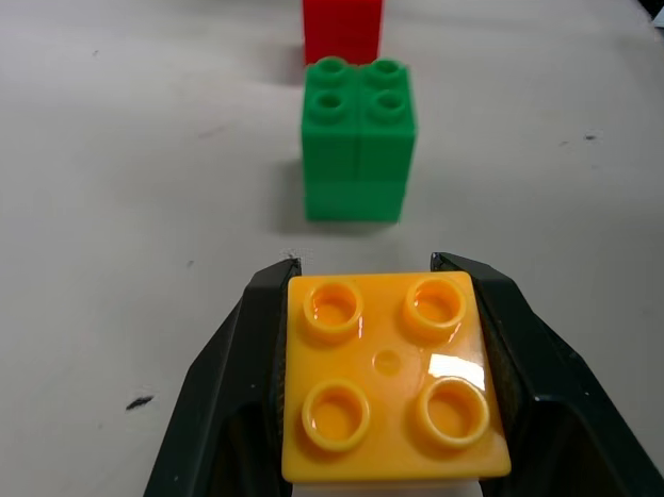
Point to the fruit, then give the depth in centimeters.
I can't spot any fruit.
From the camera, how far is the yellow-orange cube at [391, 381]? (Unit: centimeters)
6.8 cm.
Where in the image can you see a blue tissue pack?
This image doesn't seem to have a blue tissue pack in it.
